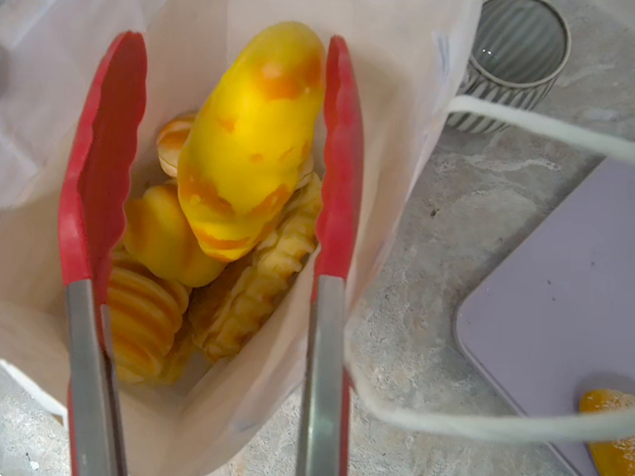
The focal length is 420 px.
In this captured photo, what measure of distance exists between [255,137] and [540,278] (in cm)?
36.1

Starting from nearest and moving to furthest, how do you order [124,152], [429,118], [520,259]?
[124,152], [429,118], [520,259]

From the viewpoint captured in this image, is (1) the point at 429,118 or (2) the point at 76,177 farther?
(1) the point at 429,118

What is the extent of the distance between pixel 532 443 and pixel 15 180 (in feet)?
1.468

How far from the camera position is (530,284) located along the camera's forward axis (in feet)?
1.466

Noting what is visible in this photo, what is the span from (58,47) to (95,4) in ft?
0.070

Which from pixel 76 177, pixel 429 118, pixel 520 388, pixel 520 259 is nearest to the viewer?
pixel 76 177

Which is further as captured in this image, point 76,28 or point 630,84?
point 630,84

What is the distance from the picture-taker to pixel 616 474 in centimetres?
38.6

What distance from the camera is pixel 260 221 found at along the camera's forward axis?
209mm

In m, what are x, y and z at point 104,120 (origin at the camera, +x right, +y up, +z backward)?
(-0.058, 0.030, -0.108)

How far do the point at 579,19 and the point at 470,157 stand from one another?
7.42 inches

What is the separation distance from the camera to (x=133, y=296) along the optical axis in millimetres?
237

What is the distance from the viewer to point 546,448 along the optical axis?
0.407 m

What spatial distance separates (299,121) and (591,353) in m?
0.389

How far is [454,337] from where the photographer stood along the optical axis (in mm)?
417

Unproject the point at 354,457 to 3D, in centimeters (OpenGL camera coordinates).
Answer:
(3.0, -18.1, -37.1)

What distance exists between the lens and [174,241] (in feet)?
0.793

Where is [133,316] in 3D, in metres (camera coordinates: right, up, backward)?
(-0.112, -0.045, -0.235)

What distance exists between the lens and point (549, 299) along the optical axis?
448mm

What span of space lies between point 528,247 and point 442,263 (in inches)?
3.16

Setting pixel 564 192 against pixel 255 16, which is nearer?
pixel 255 16

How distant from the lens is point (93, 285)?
0.285 feet
